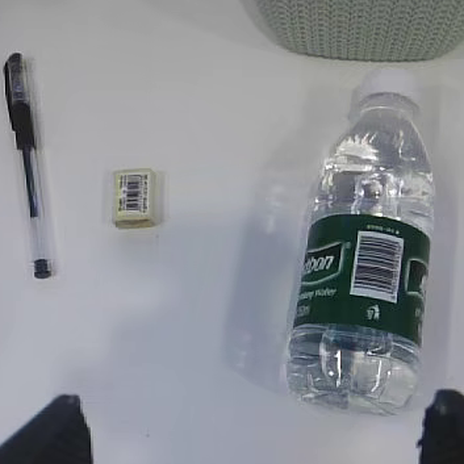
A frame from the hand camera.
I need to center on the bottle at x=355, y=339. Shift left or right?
Right
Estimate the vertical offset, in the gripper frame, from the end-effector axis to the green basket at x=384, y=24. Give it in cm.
Up by 5.2 cm
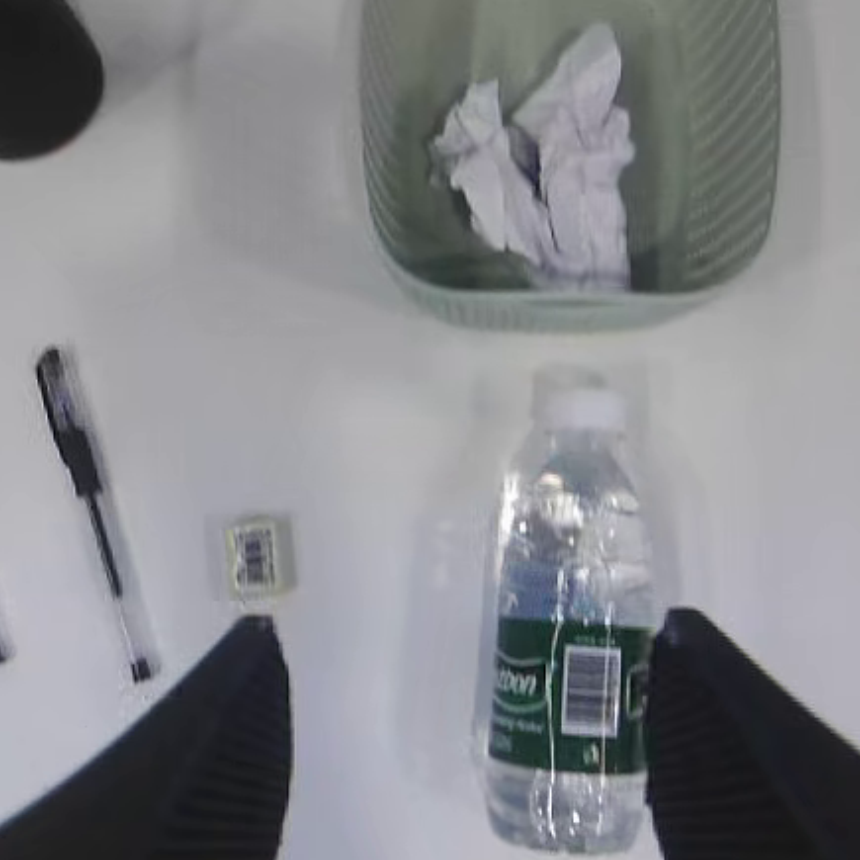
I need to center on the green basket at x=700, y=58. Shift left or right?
Right
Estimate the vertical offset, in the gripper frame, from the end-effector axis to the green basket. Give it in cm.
Up by 4.7 cm
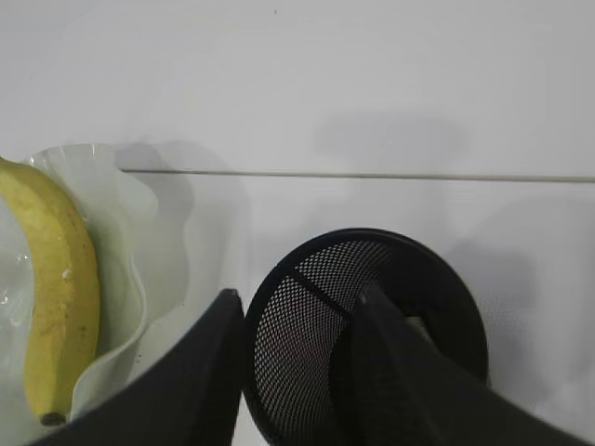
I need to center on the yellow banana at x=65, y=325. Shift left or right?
Left
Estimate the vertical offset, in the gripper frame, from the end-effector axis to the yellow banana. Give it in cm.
Down by 11.4 cm
